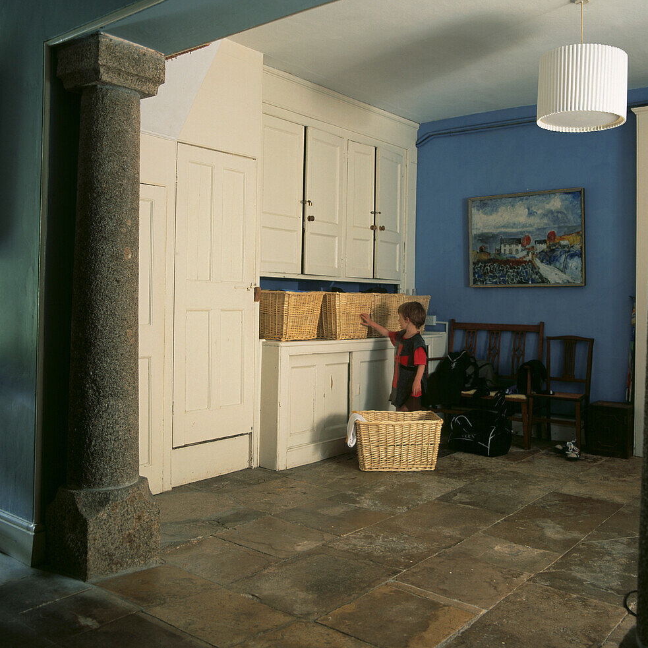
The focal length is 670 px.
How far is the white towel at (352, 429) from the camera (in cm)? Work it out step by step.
Endpoints: (362, 415), (347, 445)
Actual span ≈ 22.9 cm
Span in the image = √((362 − 347)² + (445 − 415)²) = 34 px
Distance = focal length × actual span ÷ span in the image = 670 × 22.9 ÷ 34 = 451.3 cm
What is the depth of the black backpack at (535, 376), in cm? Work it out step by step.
Endpoints: (536, 359), (536, 393)
Actual span ≈ 28.0 cm
Span in the image = 393 − 359 = 34 px
Distance = focal length × actual span ÷ span in the image = 670 × 28.0 ÷ 34 = 551.8 cm
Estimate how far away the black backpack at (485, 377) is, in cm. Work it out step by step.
Endpoints: (483, 360), (483, 395)
Actual span ≈ 30.8 cm
Span in the image = 395 − 360 = 35 px
Distance = focal length × actual span ÷ span in the image = 670 × 30.8 ÷ 35 = 589.6 cm
